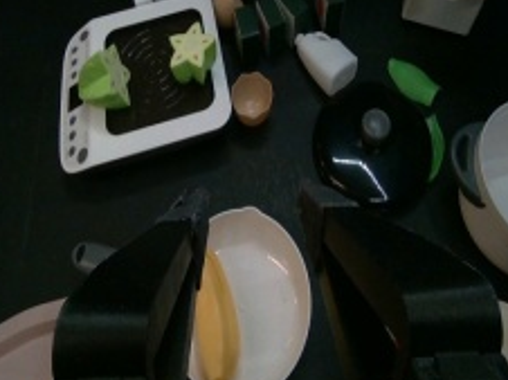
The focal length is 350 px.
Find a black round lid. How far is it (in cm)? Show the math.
Pixel: (372, 145)
Endpoints: (313, 143), (430, 143)
Size in pixels = 430 - 313 = 117 px
Real size: about 10.7 cm
Distance from the camera = focal length * real size / size in pixels = 350 * 10.7 / 117 = 32.0 cm
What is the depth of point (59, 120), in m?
0.394
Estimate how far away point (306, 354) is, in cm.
27.1
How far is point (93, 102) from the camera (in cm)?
34.0
